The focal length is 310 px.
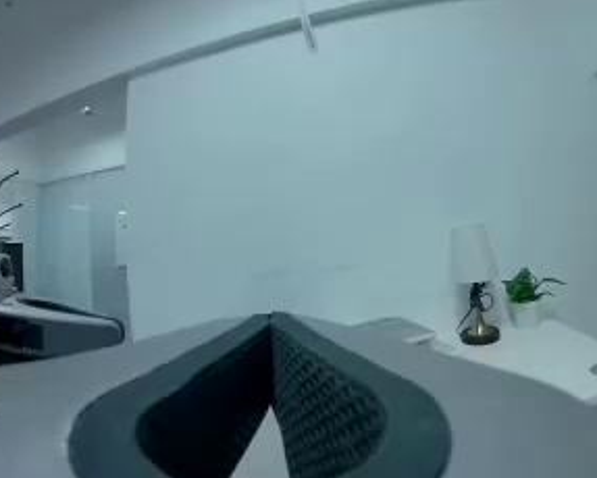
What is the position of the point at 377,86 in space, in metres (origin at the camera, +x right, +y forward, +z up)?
(0.341, 1.185, 0.620)

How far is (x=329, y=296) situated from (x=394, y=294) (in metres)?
0.243

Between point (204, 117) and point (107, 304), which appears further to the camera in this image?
point (107, 304)

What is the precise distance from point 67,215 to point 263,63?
371.4 cm

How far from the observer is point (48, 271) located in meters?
3.627

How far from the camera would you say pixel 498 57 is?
42.36 inches

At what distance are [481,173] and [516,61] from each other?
537 millimetres

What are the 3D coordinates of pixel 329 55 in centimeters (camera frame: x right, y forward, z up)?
(15.1, 121.8, 79.6)

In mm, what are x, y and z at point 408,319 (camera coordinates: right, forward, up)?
(412, 1189, -309)

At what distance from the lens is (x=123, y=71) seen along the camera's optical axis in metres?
1.381

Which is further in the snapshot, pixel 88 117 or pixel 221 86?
pixel 88 117

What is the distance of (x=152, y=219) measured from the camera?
1405 mm

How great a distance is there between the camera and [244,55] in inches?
51.04

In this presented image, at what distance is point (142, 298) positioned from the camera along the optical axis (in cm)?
142.4

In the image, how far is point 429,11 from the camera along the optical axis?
112.2 centimetres

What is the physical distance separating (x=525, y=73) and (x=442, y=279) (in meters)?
0.923

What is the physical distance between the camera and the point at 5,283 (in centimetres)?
21.6

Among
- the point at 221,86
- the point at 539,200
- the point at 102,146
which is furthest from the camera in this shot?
the point at 102,146

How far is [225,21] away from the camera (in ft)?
4.111

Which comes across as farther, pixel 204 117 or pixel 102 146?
pixel 102 146

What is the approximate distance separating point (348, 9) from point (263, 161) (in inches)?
31.41

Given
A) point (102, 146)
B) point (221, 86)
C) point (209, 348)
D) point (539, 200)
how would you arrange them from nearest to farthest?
point (209, 348), point (539, 200), point (221, 86), point (102, 146)

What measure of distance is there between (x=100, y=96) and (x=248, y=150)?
3.632ft
